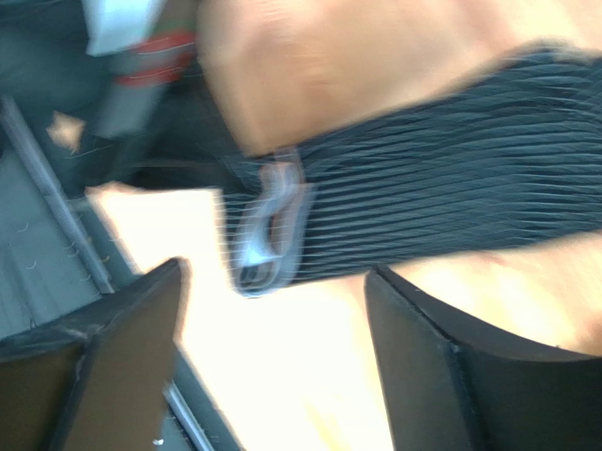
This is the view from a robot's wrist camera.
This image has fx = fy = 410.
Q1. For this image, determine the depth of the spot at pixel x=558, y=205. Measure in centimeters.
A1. Maybe 22.8 centimeters.

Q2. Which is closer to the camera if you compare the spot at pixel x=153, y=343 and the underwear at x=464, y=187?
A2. The spot at pixel x=153, y=343 is the nearer one.

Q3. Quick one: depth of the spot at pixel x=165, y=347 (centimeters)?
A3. Close to 11.8 centimeters.

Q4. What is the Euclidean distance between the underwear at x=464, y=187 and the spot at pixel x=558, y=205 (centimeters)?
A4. I get 4.9 centimeters.

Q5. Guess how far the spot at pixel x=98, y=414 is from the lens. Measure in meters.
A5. The spot at pixel x=98, y=414 sits about 0.075 meters away.

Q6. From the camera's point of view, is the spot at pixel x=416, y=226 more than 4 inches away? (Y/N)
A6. Y

